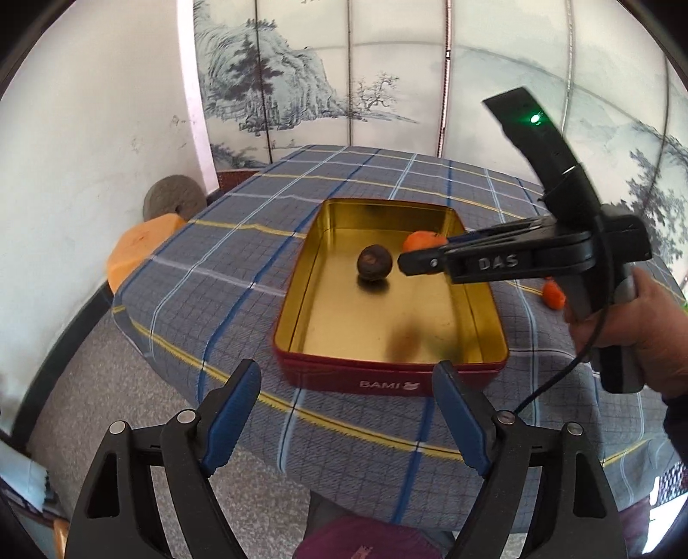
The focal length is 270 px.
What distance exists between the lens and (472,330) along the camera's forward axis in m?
0.232

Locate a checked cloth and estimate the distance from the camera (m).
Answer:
(241, 258), 0.325 m

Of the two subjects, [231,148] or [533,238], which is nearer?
[533,238]

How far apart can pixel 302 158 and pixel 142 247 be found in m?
0.572

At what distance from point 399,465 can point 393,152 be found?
2.390 feet

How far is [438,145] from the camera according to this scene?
0.897 metres

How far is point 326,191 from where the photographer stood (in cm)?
46.2

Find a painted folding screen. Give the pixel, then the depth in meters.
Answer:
(387,78), 0.837 meters

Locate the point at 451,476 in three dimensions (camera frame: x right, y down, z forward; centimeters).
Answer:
(8.1, 14.1, 15.4)

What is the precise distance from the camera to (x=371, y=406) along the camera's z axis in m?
0.193

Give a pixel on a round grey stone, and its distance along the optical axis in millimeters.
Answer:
(172, 200), 1290 millimeters

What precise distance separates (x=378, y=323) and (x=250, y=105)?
151.1 centimetres

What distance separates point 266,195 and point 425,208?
29.8 cm

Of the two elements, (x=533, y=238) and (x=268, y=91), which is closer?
(x=533, y=238)

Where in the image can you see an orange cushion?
[140, 245]

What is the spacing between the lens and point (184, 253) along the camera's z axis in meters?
0.341

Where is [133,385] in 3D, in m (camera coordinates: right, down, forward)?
(-0.883, 0.391, 0.789)

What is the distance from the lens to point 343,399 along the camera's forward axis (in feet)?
0.652

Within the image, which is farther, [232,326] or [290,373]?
[232,326]

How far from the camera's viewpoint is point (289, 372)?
0.611 feet

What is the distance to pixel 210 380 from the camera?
0.214 m
